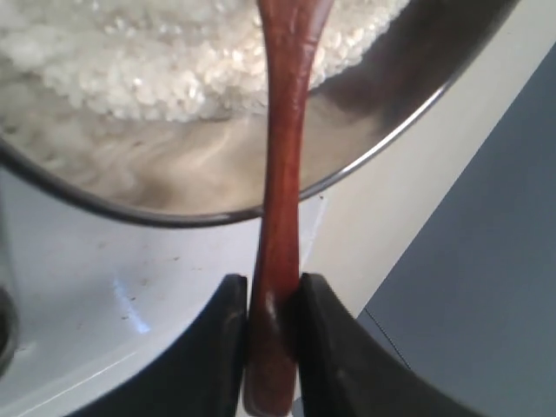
Input: Compare the depth of the spot at (118, 284) and the spot at (225, 197); which is closer to the camera? Return JSON.
Output: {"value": "spot at (225, 197)"}
Input: What's the depth of the spot at (202, 102) in this frame? Answer in cm. Round it. Return JSON.
Output: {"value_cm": 11}
Input: How far does the spot at (228, 370) lie from the point of view of this shot? Answer in cm. Round it. Return JSON.
Output: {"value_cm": 7}
